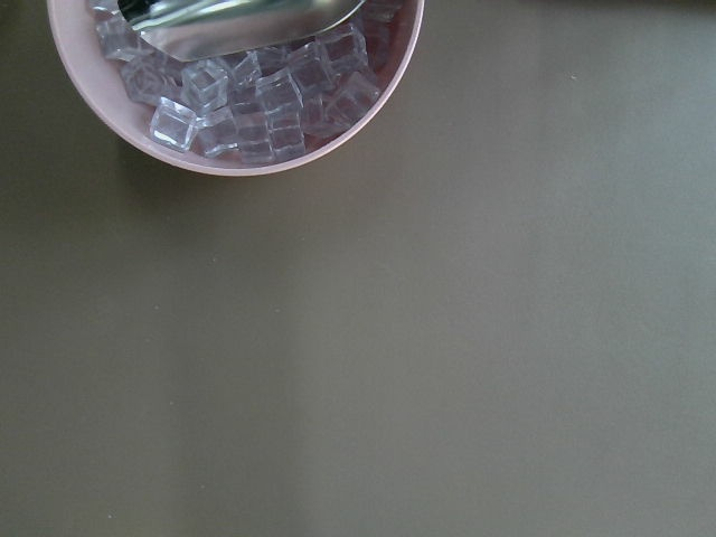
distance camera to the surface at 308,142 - 12.4 in
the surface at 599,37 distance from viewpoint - 14.2 in
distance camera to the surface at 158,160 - 14.5 in
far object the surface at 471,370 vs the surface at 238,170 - the surface at 471,370
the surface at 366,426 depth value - 14.6 in
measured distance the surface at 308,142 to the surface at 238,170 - 2.2 in
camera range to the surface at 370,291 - 14.5 in
